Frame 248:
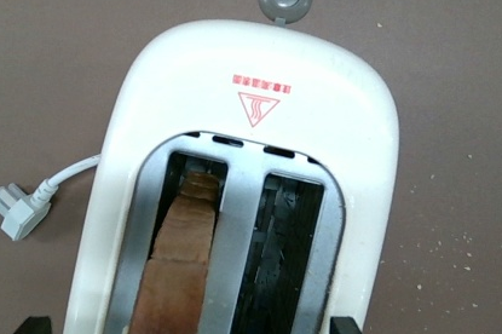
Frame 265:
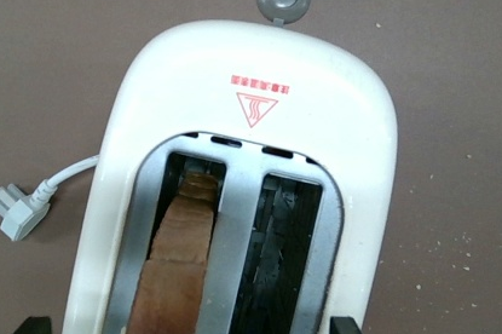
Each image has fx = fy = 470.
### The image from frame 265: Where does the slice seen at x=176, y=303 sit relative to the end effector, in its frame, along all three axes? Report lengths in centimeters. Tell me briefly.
Head 0.3 cm to the left, 2.1 cm up and 3.0 cm back.

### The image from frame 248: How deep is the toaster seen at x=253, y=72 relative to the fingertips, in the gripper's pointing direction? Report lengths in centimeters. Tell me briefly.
3.5 cm in the pointing direction.

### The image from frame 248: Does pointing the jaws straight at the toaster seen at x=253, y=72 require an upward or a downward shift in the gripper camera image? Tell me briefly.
Up, in the image.

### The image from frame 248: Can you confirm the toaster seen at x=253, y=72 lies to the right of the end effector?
Yes

